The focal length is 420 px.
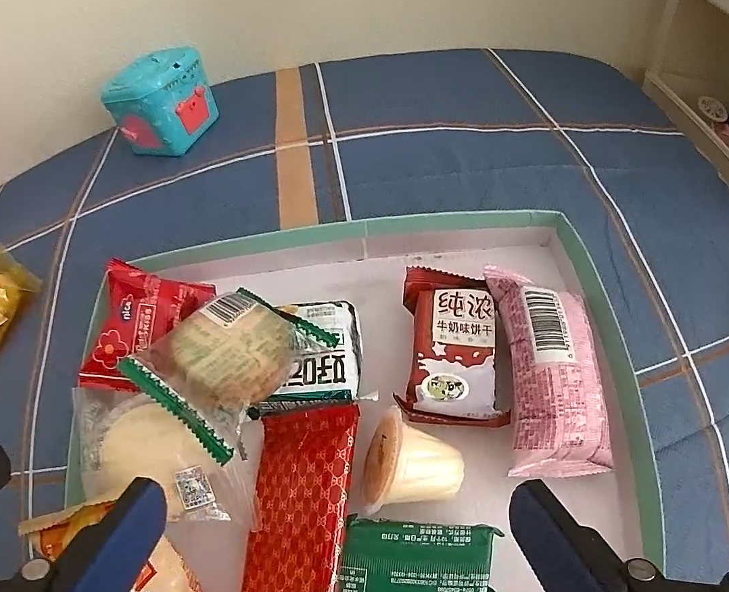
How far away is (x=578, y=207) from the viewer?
0.268 m

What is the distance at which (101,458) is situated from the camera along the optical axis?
153 mm

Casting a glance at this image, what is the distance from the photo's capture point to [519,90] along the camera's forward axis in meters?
0.358

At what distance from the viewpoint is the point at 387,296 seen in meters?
0.235

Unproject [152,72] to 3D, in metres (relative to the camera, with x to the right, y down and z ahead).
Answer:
(-0.169, -0.195, 0.280)

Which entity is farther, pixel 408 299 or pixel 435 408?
pixel 408 299

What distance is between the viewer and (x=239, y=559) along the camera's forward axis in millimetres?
162

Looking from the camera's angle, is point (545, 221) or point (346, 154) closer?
point (545, 221)

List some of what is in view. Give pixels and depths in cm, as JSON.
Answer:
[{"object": "pudding cup", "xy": [412, 467], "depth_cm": 15.1}, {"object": "green-rimmed white tray", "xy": [622, 396], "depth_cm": 17.9}, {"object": "green packet", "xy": [415, 565], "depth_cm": 13.7}, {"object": "long red bar", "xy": [300, 525], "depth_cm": 14.6}, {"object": "pink pack", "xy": [554, 376], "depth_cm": 16.3}]

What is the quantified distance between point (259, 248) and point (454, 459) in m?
0.155

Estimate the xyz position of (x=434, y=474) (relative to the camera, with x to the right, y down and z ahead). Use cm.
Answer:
(2.9, 7.1, 15.4)

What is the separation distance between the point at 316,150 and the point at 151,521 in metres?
0.282

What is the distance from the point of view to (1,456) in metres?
0.103

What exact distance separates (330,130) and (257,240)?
0.467 ft

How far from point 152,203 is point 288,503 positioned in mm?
257

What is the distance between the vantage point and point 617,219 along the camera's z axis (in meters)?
0.262

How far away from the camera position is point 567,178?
284 millimetres

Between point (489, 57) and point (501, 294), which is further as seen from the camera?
point (489, 57)
